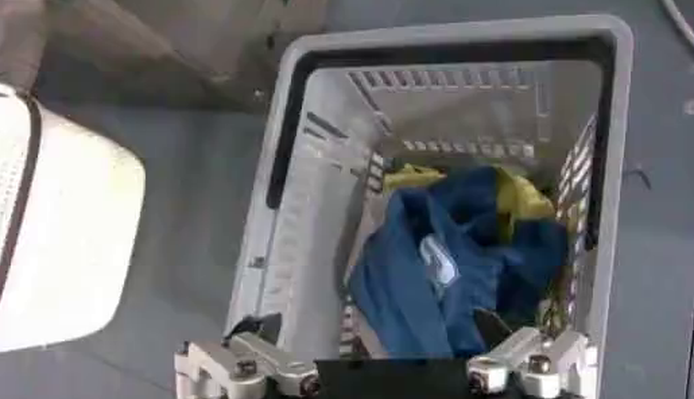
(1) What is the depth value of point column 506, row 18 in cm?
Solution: ~60.3 cm
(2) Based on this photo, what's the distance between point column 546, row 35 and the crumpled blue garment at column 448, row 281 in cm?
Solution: ~22.4 cm
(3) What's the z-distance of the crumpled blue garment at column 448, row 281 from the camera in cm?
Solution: ~41.7 cm
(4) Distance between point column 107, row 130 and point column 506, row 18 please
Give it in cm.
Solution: ~79.5 cm
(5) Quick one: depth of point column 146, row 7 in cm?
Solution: ~46.3 cm
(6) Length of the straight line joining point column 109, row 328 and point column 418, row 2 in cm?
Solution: ~78.2 cm
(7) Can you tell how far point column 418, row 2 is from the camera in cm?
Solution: ~67.2 cm
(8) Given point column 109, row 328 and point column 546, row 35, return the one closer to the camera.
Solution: point column 546, row 35
